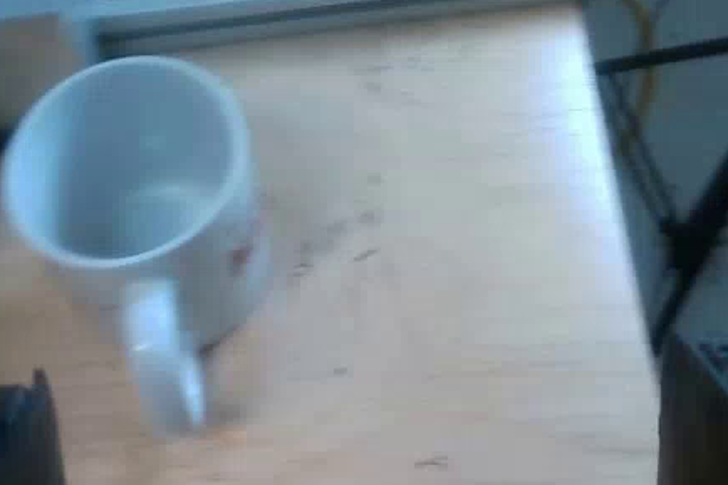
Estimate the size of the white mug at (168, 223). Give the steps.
Physical size ≈ 11.9 cm
Endpoints: (65, 80), (240, 322)
Size in pixels = √((240 - 65)² + (322 - 80)²) = 299 px
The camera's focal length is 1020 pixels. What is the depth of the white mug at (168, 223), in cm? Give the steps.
Distance from the camera = focal length · physical size / size in pixels = 1020 · 11.9 / 299 = 40.6 cm
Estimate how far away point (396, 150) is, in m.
0.458
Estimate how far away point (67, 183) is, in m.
0.387
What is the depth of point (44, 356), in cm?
42.4
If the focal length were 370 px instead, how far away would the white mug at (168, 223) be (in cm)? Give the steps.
Distance from the camera = focal length · physical size / size in pixels = 370 · 11.9 / 299 = 14.7 cm
